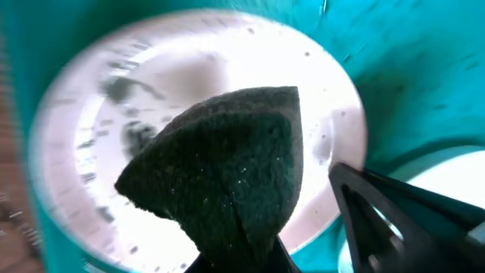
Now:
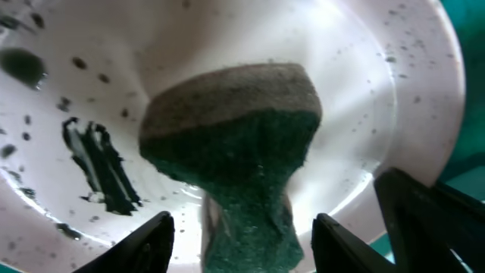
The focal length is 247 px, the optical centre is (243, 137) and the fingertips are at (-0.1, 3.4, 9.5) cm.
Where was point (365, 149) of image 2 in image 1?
[320, 149]
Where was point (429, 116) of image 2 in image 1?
[350, 122]
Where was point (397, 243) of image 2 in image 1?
[346, 217]
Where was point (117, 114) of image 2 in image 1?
[160, 120]
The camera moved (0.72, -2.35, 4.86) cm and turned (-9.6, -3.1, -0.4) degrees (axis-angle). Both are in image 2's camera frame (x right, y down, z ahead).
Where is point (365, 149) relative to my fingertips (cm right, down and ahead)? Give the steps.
In image 1: (320, 149)
Lens distortion: small
With the camera's turn undone = (320, 149) rotated by (9.6, 3.1, 0.4) degrees = (336, 108)
Parallax in y = 108 - 149 = -41 px
Pixels from centre = 108 - 137 = -29 px
Depth = (focal length * move down - pixels from centre * move ahead) / parallax = (247 * (-2.35) - (-29) * 4.86) / (-41) = (-580.45 - (-140.94)) / (-41) = -439.51 / (-41) = 10.7 cm
Right of the camera = (x - centre x) * depth / focal length = (365 - 243) * 10.7 / 247 = 5.3 cm
Down from the camera = (y - centre y) * depth / focal length = (149 - 137) * 10.7 / 247 = 0.5 cm
From the fingertips = (right, down, depth) - fingertips = (5.3, 0.5, 10.7) - (-0.1, 3.4, 9.5) = (5.4, -2.9, 1.2) cm
Would closing now pinch that exact spot? no
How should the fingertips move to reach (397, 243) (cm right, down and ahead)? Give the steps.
In image 1: (346, 217)
Lens distortion: small
With the camera's turn undone = (346, 217) rotated by (9.6, 3.1, 0.4) degrees = (357, 175)
Parallax in y = 175 - 243 = -68 px
Pixels from centre = 175 - 137 = 38 px
Depth = (focal length * move down - pixels from centre * move ahead) / parallax = (247 * (-2.35) - 38 * 4.86) / (-68) = (-580.45 - 184.68) / (-68) = -765.13 / (-68) = 11.3 cm
Right of the camera ≈ 7.2 cm
Down from the camera ≈ 4.9 cm
From the fingertips = (right, down, depth) - fingertips = (7.2, 4.9, 11.3) - (-0.1, 3.4, 9.5) = (7.3, 1.5, 1.8) cm
Would closing now pinch that exact spot? no
